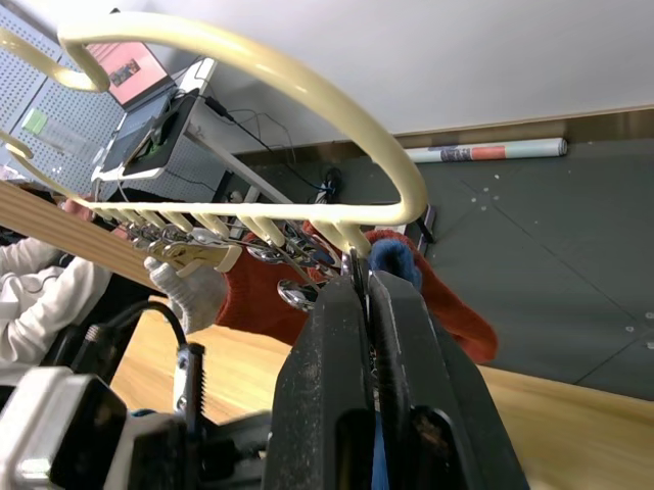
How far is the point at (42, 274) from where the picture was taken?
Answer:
1027 millimeters
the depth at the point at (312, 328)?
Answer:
73 millimeters
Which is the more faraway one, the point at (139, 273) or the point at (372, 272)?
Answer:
the point at (139, 273)
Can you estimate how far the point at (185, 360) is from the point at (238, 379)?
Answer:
293 millimeters
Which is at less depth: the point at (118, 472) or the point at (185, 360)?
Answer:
the point at (118, 472)
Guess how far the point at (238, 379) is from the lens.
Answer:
483 millimeters
